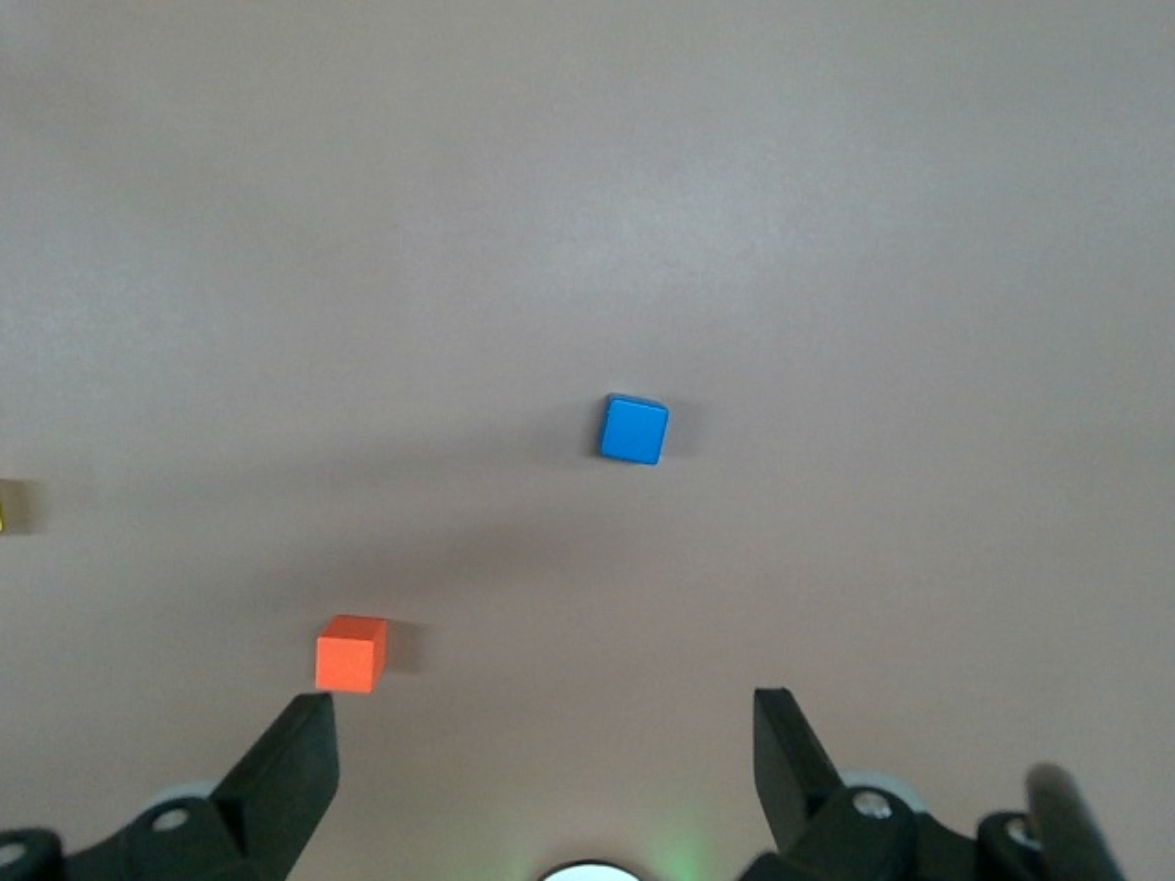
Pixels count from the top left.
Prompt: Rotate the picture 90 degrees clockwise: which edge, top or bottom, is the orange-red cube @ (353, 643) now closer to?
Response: Top.

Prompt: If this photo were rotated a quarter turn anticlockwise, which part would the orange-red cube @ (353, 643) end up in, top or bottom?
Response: Bottom.

